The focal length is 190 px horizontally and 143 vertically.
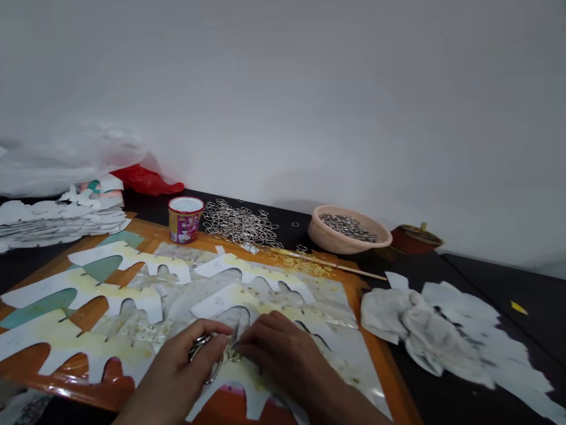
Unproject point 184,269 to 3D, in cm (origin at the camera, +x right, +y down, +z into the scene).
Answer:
(-18.7, 15.1, 32.7)

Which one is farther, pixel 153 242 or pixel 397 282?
pixel 397 282

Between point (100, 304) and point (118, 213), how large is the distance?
276mm

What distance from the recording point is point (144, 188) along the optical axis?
1.474 feet

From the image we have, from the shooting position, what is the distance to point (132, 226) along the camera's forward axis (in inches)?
14.57

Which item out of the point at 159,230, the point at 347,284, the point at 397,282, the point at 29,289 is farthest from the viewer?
the point at 397,282

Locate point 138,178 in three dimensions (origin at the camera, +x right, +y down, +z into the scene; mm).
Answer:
(-404, -131, 433)

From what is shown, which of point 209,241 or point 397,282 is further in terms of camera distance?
point 397,282

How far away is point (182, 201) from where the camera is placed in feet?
1.126

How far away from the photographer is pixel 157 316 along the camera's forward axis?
241mm

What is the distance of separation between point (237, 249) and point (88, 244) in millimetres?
328

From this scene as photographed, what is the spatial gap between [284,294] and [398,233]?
37.3 centimetres

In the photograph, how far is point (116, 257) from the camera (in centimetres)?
28.4

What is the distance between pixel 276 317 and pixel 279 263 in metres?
0.170

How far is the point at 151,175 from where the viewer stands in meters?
0.471

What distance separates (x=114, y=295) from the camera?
23.3cm

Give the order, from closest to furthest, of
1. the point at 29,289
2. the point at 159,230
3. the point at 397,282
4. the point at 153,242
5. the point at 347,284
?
the point at 29,289
the point at 153,242
the point at 159,230
the point at 347,284
the point at 397,282

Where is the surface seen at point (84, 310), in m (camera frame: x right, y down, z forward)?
(-0.292, 0.201, 0.203)

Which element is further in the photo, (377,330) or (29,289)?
(377,330)

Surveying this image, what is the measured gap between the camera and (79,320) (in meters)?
0.192

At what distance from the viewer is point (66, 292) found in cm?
20.3

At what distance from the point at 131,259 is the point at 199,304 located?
17.3cm

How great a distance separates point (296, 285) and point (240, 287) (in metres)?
0.118
